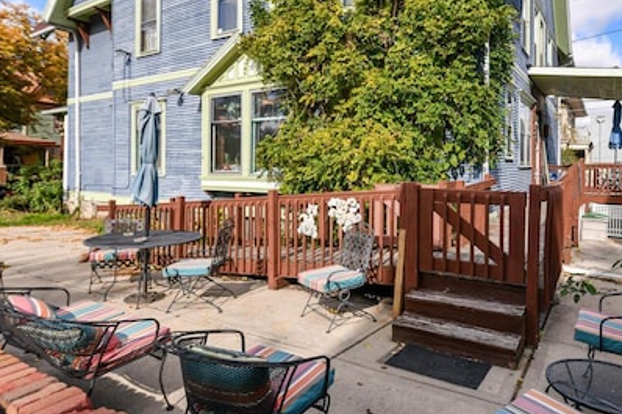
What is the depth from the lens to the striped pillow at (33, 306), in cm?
361.7
